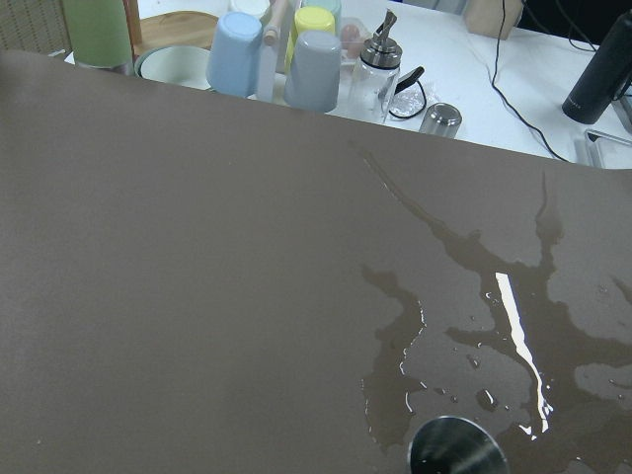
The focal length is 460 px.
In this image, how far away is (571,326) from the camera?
409mm

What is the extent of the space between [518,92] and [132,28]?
71.7 cm

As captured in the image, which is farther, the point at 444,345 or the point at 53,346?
the point at 444,345

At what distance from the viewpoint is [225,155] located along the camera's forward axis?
1.581ft

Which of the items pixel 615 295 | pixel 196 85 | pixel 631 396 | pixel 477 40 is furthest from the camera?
pixel 477 40

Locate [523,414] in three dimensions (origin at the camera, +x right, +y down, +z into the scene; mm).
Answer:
(156, 132, 346)

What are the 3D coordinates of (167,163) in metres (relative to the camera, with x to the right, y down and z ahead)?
(-0.149, -0.076, 0.460)

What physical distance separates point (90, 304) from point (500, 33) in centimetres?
105.2

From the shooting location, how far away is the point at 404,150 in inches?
21.22

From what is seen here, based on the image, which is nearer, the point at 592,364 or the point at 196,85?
the point at 592,364

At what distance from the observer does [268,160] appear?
0.487 metres

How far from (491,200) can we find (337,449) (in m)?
0.324

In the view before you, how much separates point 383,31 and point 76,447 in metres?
0.517

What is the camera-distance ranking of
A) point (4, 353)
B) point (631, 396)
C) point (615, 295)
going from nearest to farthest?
point (4, 353) → point (631, 396) → point (615, 295)

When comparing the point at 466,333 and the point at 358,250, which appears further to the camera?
the point at 358,250

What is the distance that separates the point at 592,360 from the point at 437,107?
45.1cm

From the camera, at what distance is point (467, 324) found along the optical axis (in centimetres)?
39.2

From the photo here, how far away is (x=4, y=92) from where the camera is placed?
488mm

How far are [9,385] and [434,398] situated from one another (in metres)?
0.294

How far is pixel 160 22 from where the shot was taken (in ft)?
2.715

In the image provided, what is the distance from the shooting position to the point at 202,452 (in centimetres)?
29.2

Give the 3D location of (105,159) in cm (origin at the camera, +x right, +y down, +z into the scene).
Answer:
(-20.7, -7.8, 44.9)

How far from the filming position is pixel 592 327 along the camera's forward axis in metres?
0.412
